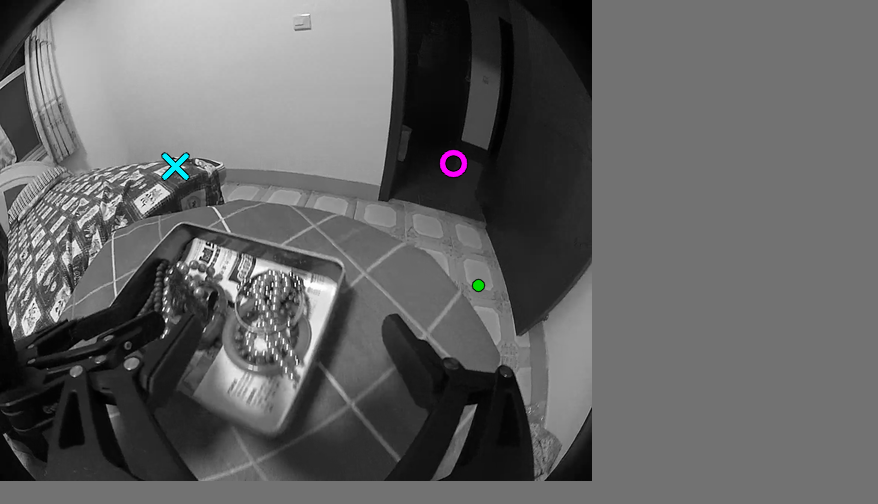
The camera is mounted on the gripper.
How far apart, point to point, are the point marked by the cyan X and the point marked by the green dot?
51.7 inches
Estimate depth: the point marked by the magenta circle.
66.7 inches
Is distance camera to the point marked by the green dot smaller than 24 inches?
Nope
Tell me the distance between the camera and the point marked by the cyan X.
20.5 inches
